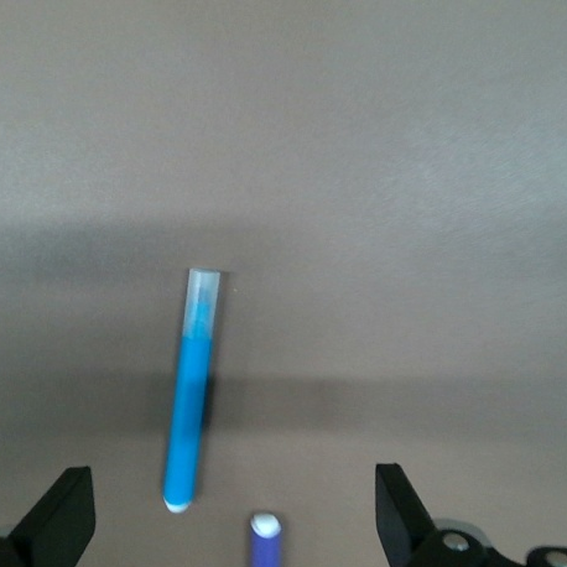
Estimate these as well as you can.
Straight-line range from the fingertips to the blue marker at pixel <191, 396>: 8.3cm.
